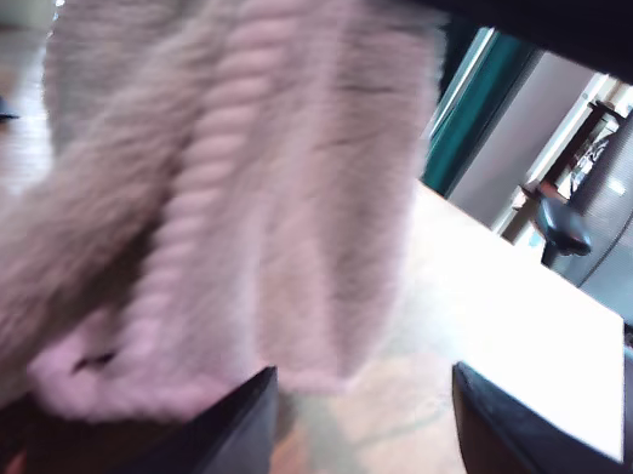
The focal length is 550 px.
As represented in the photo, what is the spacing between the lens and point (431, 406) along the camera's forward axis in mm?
312

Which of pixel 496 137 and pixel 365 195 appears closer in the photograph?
pixel 365 195

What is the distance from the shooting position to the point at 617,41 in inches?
5.48

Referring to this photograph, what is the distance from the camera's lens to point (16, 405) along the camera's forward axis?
0.659 ft

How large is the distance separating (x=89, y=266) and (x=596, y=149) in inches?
78.40

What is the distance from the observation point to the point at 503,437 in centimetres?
9.4

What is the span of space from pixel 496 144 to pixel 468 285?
5.135ft

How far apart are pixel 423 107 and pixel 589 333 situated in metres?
0.485

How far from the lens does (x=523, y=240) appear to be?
203.9cm

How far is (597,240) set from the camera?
128.3 centimetres

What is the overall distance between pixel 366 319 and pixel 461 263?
405mm

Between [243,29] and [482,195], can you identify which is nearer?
[243,29]

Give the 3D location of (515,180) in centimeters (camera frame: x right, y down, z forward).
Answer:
(76.0, -21.7, 207.0)

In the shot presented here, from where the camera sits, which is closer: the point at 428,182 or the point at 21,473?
the point at 21,473

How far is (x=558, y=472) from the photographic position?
7.9cm

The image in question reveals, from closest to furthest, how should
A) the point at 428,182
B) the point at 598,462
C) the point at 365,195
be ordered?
the point at 598,462, the point at 365,195, the point at 428,182

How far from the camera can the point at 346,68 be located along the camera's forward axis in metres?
0.125

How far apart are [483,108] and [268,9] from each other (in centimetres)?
159.5

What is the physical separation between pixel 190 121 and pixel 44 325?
51 mm

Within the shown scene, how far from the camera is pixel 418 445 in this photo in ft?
0.913

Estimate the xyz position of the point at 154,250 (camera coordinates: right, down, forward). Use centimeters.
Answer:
(-3.3, 0.3, 11.5)

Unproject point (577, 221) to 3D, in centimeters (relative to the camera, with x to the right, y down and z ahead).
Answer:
(52.5, -3.2, 108.4)

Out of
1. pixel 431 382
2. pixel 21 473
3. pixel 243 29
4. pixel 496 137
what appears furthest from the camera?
pixel 496 137
